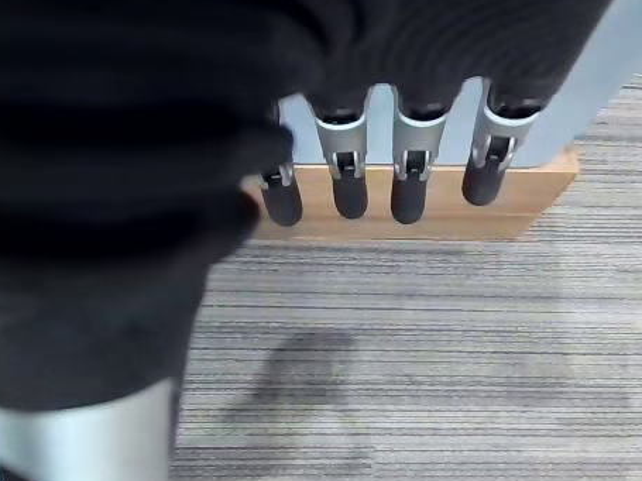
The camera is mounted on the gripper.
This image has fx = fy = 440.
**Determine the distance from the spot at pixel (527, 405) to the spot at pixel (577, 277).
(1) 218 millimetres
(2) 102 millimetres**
(1)

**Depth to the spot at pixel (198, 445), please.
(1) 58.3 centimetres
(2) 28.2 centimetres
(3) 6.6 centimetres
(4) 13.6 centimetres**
(1)

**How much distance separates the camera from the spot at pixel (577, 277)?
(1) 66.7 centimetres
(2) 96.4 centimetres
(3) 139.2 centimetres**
(1)

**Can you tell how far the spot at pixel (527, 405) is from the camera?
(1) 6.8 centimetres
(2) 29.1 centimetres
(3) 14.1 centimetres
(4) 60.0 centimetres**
(4)

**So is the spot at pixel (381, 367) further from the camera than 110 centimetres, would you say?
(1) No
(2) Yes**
(1)

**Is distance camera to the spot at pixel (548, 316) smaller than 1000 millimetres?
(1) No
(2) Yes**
(2)

